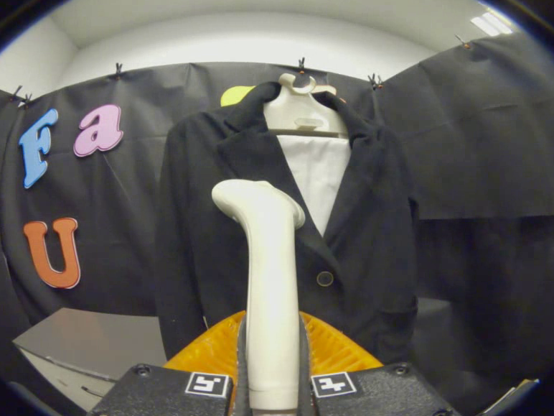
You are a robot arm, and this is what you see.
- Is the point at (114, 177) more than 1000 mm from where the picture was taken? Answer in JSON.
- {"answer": false}
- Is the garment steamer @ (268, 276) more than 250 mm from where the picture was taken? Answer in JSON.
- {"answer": false}
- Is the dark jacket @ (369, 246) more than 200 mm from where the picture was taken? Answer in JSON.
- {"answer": true}
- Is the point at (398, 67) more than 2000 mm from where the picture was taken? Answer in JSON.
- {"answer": false}
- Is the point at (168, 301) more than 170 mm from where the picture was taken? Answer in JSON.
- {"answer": true}
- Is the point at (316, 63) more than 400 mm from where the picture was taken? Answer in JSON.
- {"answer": true}
